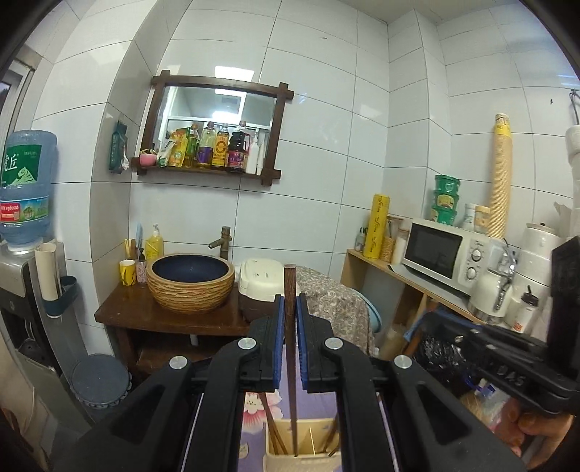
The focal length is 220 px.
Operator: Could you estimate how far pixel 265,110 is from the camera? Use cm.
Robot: About 102.4 cm
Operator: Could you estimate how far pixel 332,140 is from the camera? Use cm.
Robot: About 117.3 cm
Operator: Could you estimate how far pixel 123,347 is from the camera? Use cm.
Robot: About 64.3 cm
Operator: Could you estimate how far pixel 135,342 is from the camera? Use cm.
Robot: About 72.2 cm
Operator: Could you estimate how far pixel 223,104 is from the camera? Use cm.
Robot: About 94.7 cm
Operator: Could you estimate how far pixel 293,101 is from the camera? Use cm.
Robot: About 104.9 cm
